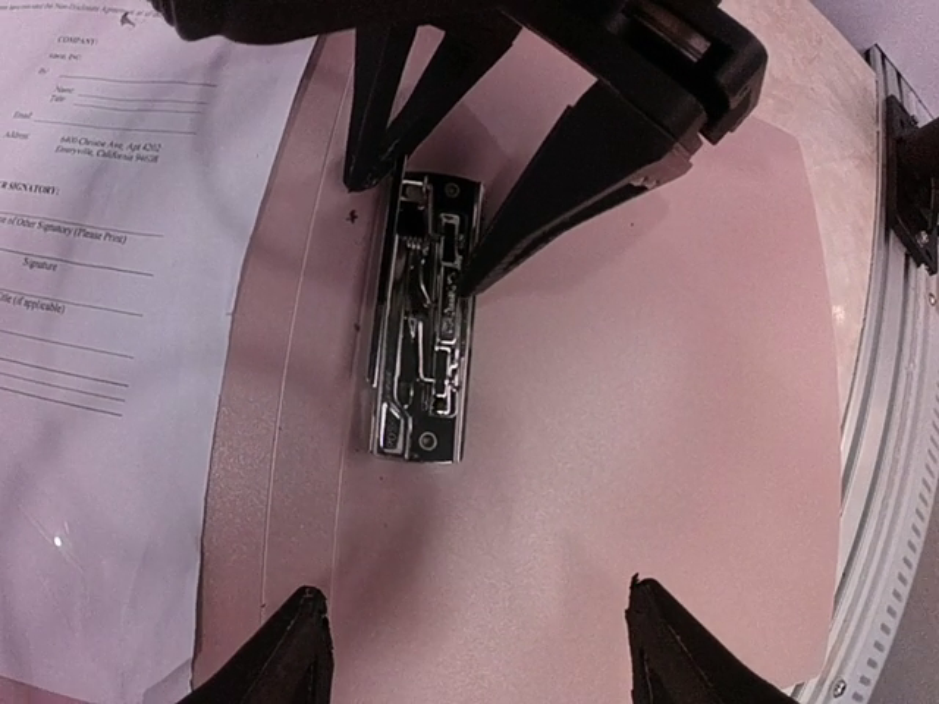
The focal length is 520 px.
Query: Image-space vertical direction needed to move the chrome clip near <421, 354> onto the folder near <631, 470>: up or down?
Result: Down
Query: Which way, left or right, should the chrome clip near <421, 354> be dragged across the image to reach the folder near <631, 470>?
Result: Right
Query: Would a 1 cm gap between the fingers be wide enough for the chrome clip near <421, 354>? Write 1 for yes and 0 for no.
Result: 0
